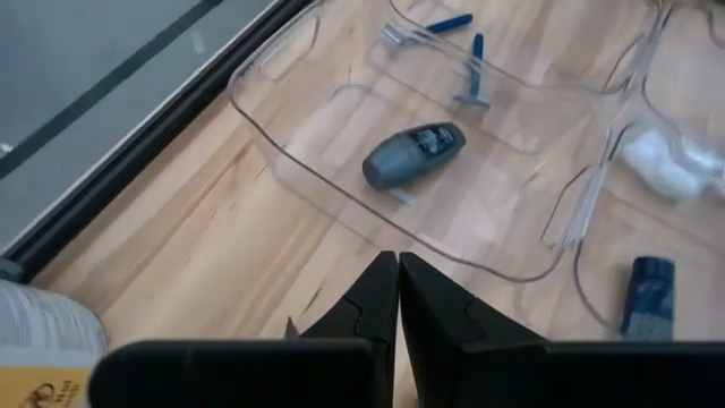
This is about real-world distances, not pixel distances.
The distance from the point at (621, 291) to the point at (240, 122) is 39.5 centimetres.
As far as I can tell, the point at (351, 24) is 44.5 centimetres from the camera.
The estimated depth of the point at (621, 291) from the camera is 32.8 centimetres.
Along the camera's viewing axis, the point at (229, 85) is 38.8 centimetres out.
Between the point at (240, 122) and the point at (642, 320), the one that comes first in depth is the point at (642, 320).
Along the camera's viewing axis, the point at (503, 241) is 34.0 centimetres out.
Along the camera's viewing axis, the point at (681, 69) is 45.6 centimetres out.
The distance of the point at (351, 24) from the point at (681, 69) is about 41.7 centimetres.
